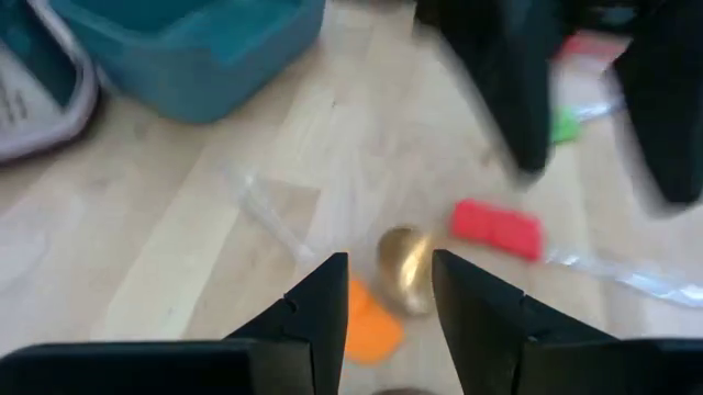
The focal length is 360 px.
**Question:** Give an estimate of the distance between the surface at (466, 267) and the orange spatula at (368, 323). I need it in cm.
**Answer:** 12.4

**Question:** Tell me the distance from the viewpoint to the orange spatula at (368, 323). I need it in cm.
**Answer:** 20.2

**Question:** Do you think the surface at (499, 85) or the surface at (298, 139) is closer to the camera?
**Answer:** surface at (499, 85)

